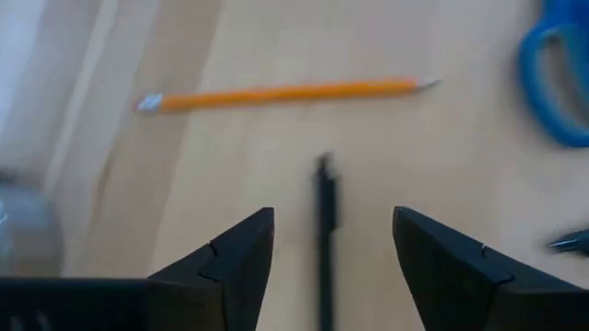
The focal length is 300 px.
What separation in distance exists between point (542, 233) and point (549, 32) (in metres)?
0.11

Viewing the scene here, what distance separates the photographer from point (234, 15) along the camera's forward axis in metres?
0.20

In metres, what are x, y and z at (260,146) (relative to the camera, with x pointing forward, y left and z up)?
(0.184, 0.022, 0.014)

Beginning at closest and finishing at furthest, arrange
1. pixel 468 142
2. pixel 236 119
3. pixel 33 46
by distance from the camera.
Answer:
pixel 468 142, pixel 236 119, pixel 33 46

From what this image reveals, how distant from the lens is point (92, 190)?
195 millimetres

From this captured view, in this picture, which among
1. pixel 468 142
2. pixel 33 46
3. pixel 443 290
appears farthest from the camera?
pixel 33 46

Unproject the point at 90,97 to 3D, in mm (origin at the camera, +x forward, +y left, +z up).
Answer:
(207, 145, 50)

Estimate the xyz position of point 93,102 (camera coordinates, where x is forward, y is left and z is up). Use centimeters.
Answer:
(20.6, 14.2, 4.6)

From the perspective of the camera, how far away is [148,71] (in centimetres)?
20.4

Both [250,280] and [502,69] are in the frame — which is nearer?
[250,280]

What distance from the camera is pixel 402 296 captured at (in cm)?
16.0

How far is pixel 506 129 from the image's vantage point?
16.6 centimetres

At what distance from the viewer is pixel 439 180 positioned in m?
0.17

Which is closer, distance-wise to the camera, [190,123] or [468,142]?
[468,142]

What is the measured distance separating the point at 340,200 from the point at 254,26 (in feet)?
0.42

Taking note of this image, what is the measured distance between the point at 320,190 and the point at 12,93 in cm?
23.6

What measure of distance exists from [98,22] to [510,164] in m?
0.29

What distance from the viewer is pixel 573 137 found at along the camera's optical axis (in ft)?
0.50

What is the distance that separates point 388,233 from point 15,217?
22.1 cm

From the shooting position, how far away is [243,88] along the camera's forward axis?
0.19 meters

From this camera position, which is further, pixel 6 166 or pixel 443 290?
pixel 6 166

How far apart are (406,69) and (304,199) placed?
0.10 meters

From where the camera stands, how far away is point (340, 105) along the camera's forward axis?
181 millimetres
